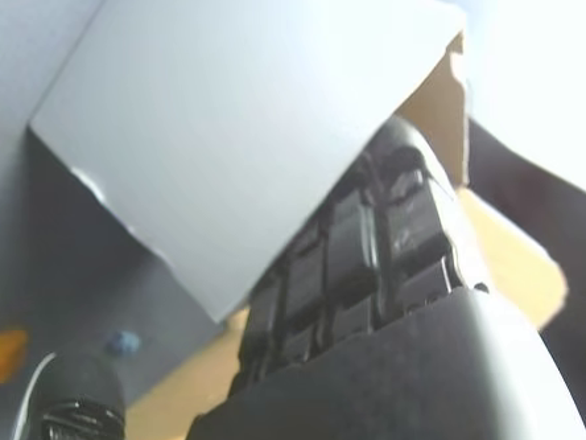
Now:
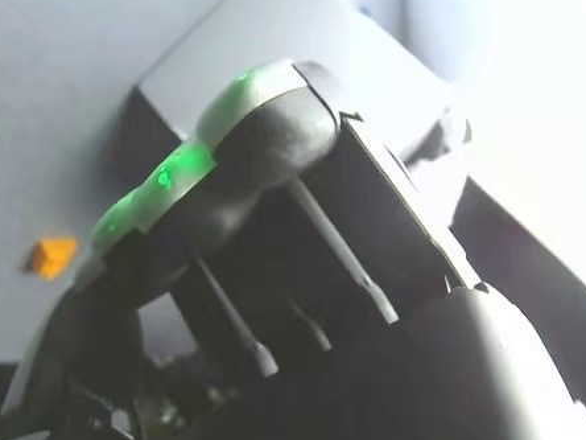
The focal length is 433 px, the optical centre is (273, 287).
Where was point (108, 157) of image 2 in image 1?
[28, 225]
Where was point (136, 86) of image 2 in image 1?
[28, 123]
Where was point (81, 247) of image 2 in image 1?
[36, 336]
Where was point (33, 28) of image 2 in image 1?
out of view
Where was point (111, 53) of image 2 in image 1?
out of view
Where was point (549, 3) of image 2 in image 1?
out of view
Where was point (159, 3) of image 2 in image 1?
[17, 5]
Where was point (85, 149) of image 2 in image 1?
out of view
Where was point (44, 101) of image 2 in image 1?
out of view
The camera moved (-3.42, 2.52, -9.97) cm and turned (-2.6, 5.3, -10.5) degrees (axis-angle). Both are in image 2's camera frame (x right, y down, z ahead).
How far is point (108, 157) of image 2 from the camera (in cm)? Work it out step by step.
In image 1: (28, 225)
Lens distortion: small
Corrected for the turn = (28, 225) rotated by (2.6, -5.3, 10.5) degrees = (-12, 150)
Parallax in x = -12 - 108 = -120 px
Pixels from centre = -12 - 273 = -285 px
Depth = (focal length · move right - pixels from centre · move ahead) / parallax = (433 · (-3.42) - (-285) · (-9.97)) / (-120) = (-1480.86 - 2841.45) / (-120) = -4322.31 / (-120) = 36.0 cm
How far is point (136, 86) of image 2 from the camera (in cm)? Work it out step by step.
In image 1: (28, 123)
Lens distortion: small
Corrected for the turn = (28, 123) rotated by (2.6, -5.3, 10.5) degrees = (6, 41)
Parallax in x = 6 - 136 = -130 px
Pixels from centre = 6 - 273 = -267 px
Depth = (focal length · move right - pixels from centre · move ahead) / parallax = (433 · (-3.42) - (-267) · (-9.97)) / (-130) = (-1480.86 - 2661.99) / (-130) = -4142.85 / (-130) = 31.9 cm
